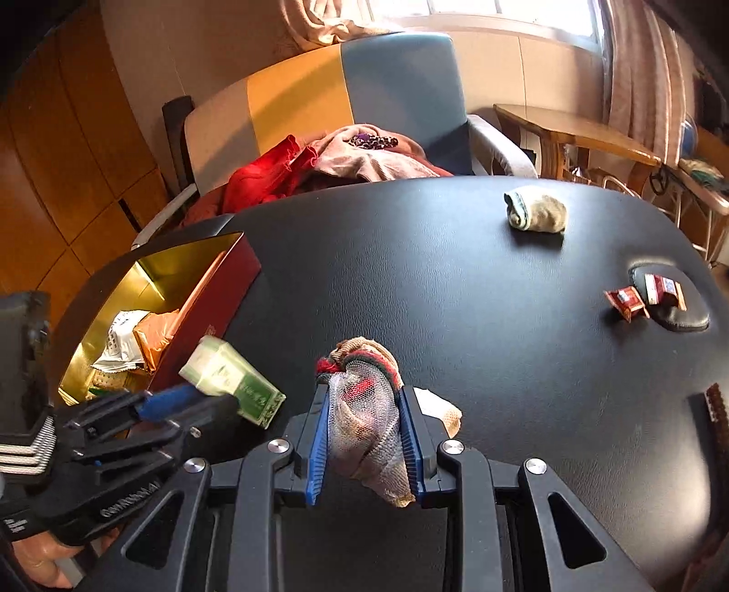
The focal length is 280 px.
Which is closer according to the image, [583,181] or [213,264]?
[213,264]

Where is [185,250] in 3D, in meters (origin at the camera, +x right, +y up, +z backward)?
(-0.256, 0.099, -0.336)

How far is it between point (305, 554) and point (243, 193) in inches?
31.10

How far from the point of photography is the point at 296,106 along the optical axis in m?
0.749

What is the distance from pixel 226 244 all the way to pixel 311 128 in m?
0.744

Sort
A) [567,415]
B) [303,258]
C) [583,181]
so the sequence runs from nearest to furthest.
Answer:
[567,415]
[303,258]
[583,181]

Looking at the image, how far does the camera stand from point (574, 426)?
144 millimetres

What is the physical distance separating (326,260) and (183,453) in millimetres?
256

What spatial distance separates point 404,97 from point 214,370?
3.095ft

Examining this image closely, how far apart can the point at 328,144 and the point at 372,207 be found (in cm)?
35.9

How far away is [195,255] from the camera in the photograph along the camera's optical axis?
0.339 m

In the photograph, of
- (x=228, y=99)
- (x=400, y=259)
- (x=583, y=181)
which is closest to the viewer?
(x=400, y=259)

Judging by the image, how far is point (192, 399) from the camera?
0.161 m

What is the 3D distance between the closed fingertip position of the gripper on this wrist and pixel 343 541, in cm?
10.3

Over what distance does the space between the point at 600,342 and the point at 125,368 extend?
43.0cm

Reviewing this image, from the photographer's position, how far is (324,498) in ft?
0.511

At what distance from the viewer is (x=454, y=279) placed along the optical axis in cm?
25.7

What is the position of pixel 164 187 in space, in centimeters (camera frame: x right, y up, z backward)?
(-120.8, 80.2, -124.3)

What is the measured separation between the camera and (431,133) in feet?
2.465

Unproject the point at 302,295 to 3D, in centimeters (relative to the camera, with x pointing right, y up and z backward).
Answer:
(-6.4, 2.5, -28.7)

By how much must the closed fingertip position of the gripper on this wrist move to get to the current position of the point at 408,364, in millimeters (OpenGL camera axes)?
(33, 2, -81)

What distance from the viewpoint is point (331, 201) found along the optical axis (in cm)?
42.1

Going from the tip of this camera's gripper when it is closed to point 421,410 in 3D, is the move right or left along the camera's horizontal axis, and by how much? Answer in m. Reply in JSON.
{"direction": "right", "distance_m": 0.022}

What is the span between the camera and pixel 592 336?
0.599 ft

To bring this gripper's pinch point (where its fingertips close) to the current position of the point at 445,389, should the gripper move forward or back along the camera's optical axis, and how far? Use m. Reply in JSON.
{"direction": "forward", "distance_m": 0.061}

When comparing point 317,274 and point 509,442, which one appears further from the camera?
point 317,274

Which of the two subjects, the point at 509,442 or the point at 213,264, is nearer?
the point at 509,442
